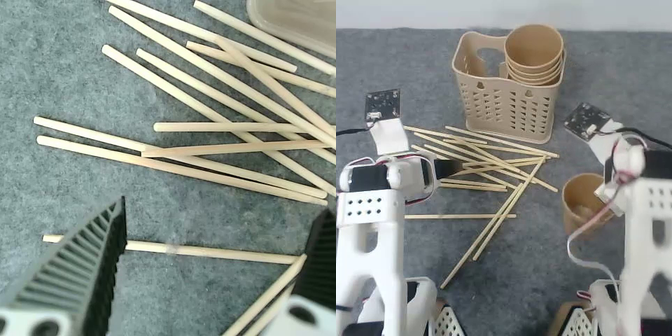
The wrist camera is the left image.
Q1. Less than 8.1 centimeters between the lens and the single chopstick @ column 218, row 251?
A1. no

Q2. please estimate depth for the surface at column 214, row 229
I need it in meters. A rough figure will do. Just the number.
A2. 0.20

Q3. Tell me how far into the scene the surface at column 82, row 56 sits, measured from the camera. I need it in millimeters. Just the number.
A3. 176

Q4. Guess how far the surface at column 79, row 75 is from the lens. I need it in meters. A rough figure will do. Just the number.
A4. 0.18

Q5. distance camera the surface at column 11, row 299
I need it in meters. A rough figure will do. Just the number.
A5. 0.08

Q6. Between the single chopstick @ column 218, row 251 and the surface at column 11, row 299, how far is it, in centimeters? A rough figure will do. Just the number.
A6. 14

